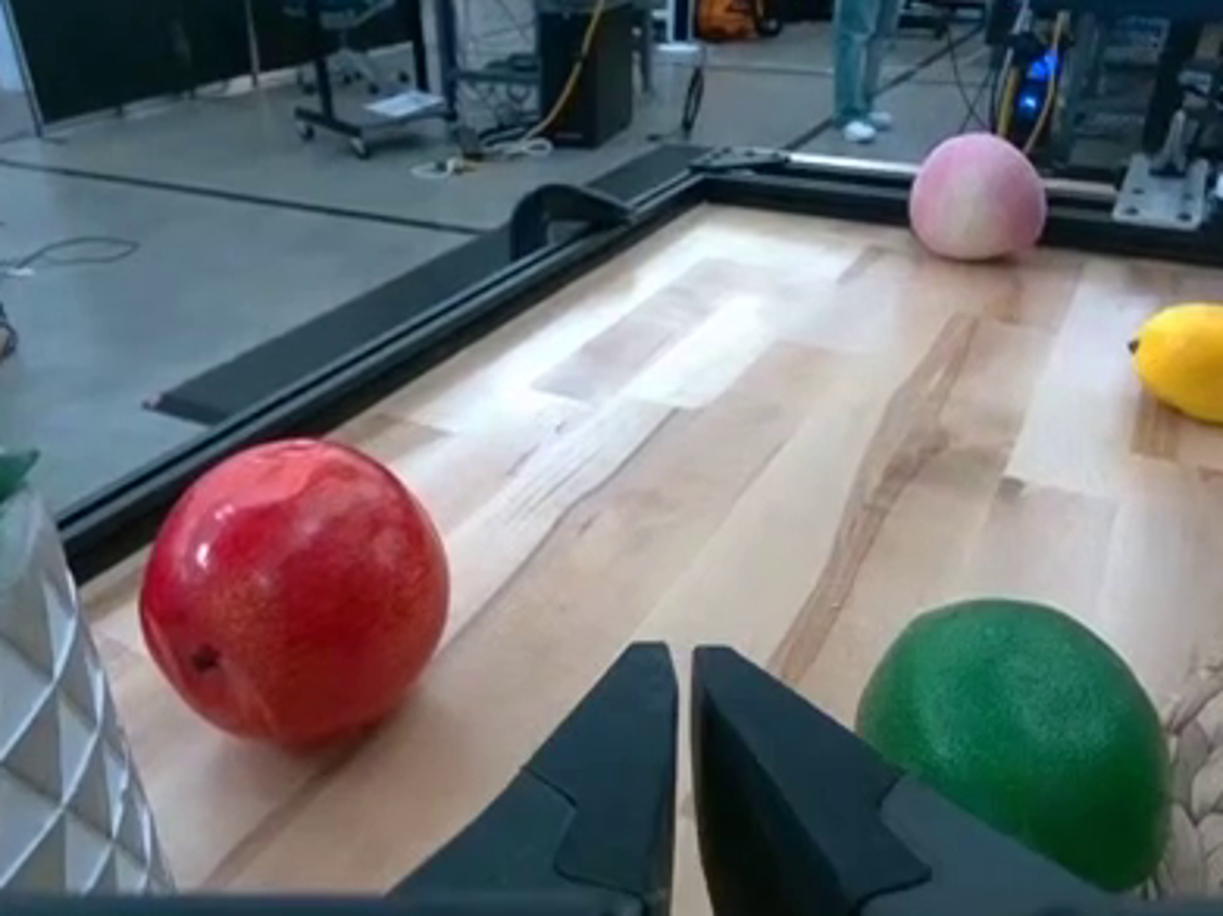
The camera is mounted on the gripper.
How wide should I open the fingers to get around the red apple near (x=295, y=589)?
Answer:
7.9 centimeters
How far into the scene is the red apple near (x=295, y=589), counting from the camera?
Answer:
25.0 centimeters
